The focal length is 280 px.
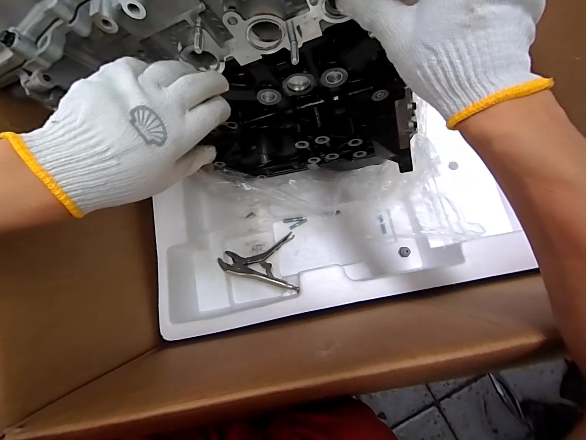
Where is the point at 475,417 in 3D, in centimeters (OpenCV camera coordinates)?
(41.2, 44.4, 62.5)

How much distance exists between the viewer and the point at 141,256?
0.442 meters

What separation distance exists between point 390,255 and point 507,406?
1.391 feet

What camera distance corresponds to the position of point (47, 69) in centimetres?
25.9

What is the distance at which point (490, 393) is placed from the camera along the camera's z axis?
0.629 meters

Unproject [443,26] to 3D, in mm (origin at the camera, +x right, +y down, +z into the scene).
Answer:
(103, -132, 190)

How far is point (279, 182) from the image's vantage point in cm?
59.5

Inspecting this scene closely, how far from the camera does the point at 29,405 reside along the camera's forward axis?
0.249 meters

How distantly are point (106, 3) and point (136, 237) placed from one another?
0.310 metres

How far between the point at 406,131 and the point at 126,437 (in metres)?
0.579

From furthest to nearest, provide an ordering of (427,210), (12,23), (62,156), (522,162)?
(427,210), (12,23), (62,156), (522,162)

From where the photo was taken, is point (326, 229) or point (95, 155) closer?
point (95, 155)

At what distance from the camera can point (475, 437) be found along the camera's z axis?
2.021 feet

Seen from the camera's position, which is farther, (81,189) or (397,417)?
(397,417)

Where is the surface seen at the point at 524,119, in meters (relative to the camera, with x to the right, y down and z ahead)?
(0.155, -0.067, 0.185)

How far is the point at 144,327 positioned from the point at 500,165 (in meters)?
0.481

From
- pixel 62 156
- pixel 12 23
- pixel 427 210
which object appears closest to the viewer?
pixel 62 156

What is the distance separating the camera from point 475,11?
0.596ft

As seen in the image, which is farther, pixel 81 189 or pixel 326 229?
pixel 326 229

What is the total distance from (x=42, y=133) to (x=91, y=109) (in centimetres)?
3.8

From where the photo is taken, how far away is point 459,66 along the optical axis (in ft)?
0.632

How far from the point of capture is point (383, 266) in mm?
633

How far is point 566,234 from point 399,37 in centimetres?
18.1
